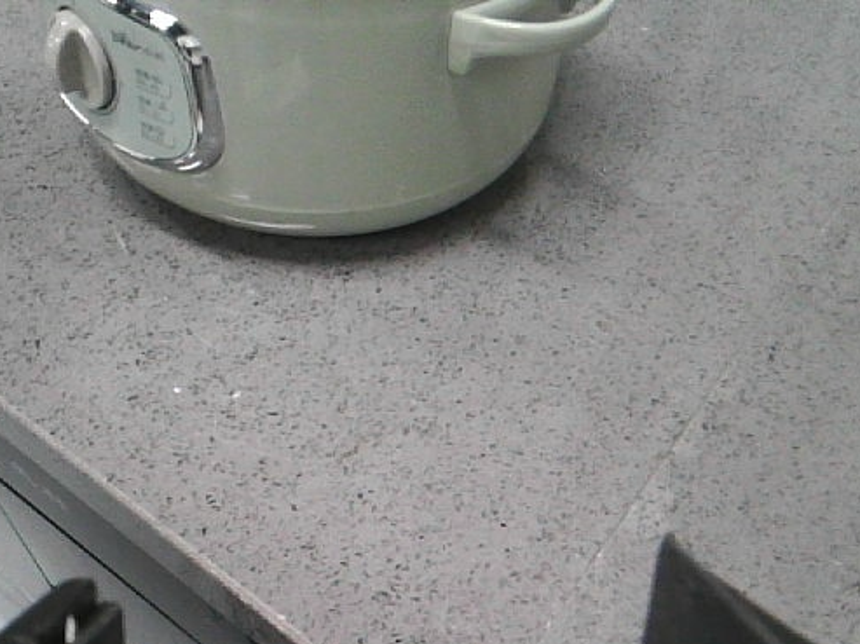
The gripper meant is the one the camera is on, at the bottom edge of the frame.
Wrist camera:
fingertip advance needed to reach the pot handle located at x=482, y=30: 24.1 cm.
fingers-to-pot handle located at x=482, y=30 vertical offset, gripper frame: 8.6 cm up.
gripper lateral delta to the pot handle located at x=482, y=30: 3.8 cm to the right.
